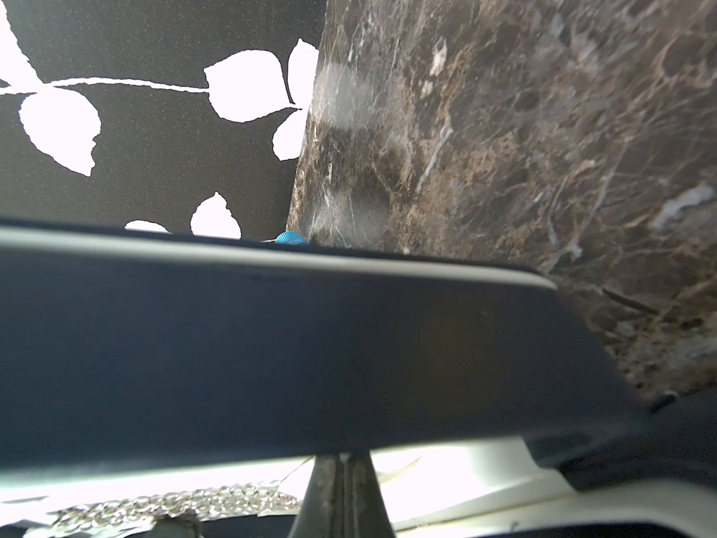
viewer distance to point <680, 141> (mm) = 97
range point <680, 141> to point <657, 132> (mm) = 7
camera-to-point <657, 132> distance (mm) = 101
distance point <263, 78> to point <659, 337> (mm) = 364
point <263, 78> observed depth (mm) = 322
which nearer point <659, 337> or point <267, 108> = point <659, 337>
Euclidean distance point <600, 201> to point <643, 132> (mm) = 22
